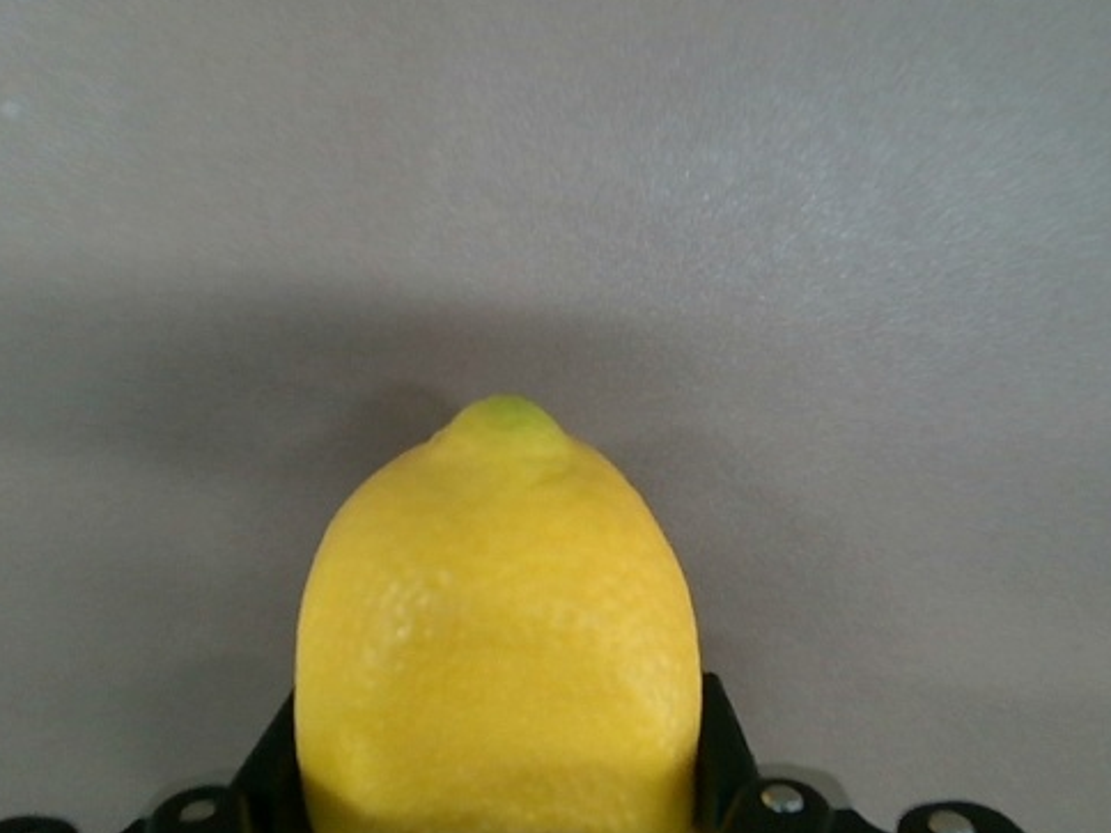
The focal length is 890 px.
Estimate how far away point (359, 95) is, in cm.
16.9
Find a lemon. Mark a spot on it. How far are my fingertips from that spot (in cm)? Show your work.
Where the fingertips would meet: at (509, 714), depth ≈ 16.4 cm
Lemon: at (499, 650), depth ≈ 11.5 cm
Forward = object depth − fingertip depth = 11.5 − 16.4 = -4.9 cm
Right of the fingertips ≈ 0.2 cm
Down from the fingertips ≈ -2.6 cm
Straight-line distance = √(forward² + right² + down²) = √((-4.9)² + 0.2² + (-2.6)²) = 5.6 cm
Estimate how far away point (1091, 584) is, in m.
0.177
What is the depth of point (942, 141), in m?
0.168
